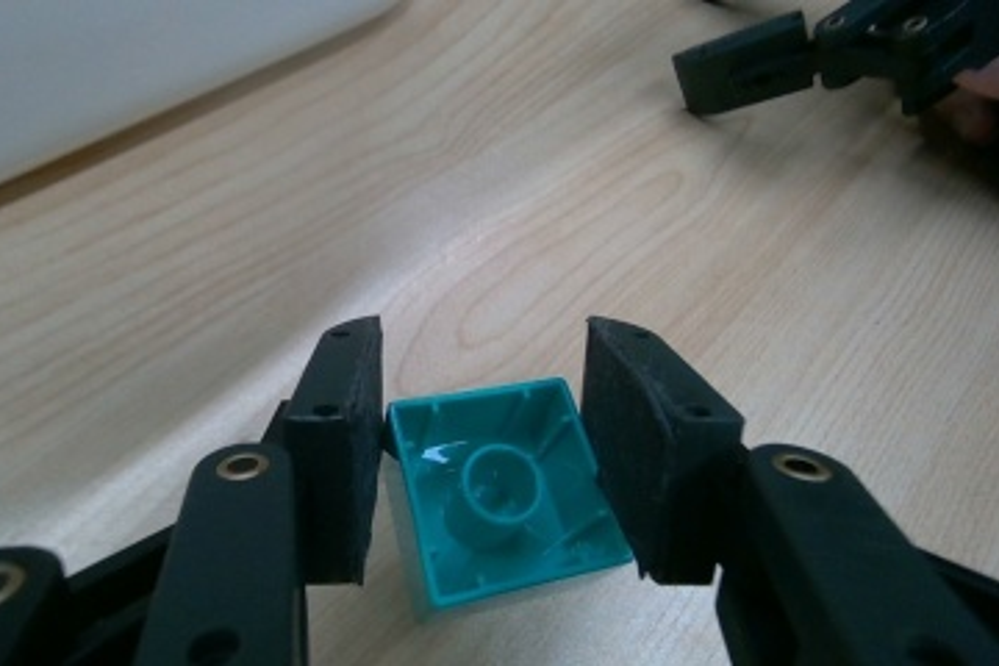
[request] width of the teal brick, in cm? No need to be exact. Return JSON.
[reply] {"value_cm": 3}
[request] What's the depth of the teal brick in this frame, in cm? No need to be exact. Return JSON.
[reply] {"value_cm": 10}
